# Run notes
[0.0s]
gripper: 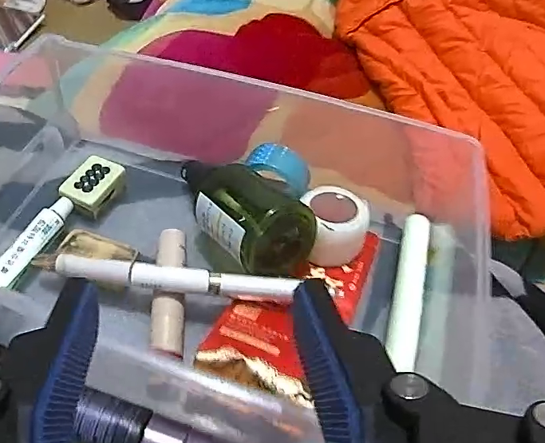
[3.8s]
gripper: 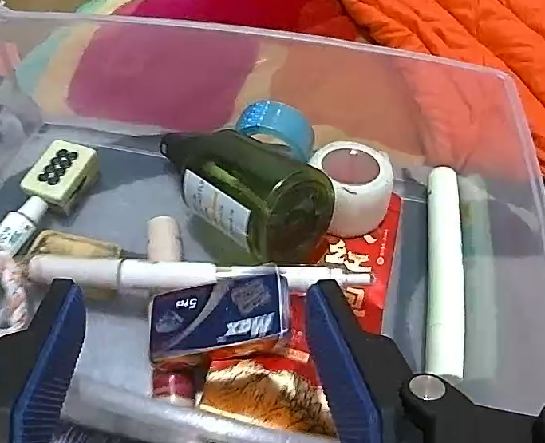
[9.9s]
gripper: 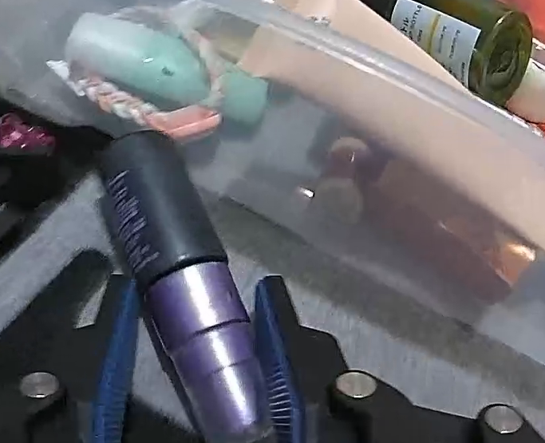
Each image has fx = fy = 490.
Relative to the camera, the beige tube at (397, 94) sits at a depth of 94 millimeters.
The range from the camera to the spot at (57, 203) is 145 millimeters.
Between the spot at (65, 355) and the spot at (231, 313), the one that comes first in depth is the spot at (65, 355).
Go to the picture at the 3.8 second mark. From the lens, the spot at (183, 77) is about 218 millimeters away.
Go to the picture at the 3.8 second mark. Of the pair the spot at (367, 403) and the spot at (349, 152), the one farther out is the spot at (349, 152).
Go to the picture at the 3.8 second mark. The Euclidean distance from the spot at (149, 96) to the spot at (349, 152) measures 100 millimeters.
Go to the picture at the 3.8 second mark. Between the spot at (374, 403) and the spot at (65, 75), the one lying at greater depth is the spot at (65, 75).
